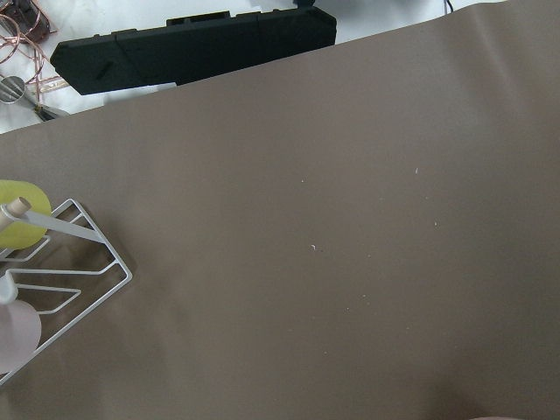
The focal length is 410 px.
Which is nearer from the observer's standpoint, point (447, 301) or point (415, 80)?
point (447, 301)

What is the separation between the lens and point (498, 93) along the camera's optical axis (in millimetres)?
539

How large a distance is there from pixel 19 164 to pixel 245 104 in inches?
12.30

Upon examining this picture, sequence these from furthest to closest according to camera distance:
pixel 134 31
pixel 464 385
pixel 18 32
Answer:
pixel 18 32, pixel 134 31, pixel 464 385

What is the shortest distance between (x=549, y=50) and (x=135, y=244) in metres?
0.610

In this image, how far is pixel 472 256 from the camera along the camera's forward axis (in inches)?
19.62

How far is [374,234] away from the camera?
1.667 ft

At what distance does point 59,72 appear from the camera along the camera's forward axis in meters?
0.569

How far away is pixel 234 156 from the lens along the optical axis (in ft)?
1.756

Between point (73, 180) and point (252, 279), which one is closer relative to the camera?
point (252, 279)

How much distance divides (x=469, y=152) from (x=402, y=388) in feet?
0.998

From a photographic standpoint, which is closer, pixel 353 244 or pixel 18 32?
pixel 353 244

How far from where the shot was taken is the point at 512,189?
513 millimetres

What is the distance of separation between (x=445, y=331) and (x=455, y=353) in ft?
0.087

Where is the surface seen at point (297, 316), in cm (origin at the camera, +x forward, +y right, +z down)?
(49.2, 2.0, 12.6)

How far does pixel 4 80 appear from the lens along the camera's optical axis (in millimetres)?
554

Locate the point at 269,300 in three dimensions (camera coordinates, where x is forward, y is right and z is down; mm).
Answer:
(497, -13, 108)

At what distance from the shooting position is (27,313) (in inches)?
16.30

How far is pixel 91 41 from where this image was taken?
0.522 metres

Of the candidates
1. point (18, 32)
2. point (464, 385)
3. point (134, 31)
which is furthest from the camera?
point (18, 32)

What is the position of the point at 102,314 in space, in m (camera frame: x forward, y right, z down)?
(0.501, -0.219, 0.126)

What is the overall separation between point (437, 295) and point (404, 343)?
0.070 m

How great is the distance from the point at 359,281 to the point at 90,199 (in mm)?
360
